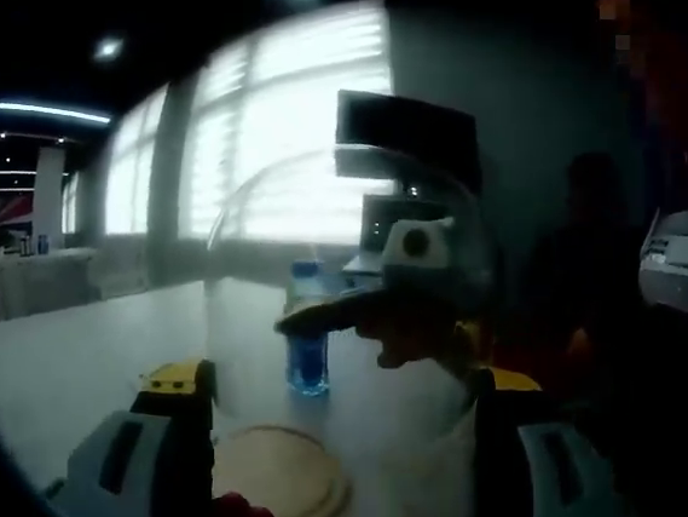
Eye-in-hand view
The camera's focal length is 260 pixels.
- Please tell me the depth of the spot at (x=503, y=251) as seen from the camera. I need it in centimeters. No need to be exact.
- The z-distance from the camera to the spot at (x=503, y=251) is 100 cm.
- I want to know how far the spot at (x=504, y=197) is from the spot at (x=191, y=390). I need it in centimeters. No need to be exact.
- A straight line from the spot at (x=504, y=197) to the spot at (x=191, y=390) would be 126 cm long.
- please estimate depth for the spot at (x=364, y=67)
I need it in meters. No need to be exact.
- From where the picture was taken, the spot at (x=364, y=67) is about 1.26 m away.
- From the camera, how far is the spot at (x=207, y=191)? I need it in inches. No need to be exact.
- From the viewpoint of this photo, the spot at (x=207, y=191) is 68 in away.
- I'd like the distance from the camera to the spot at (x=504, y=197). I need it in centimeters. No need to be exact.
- The range from the camera to the spot at (x=504, y=197) is 99 cm.
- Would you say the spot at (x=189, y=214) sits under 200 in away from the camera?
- yes
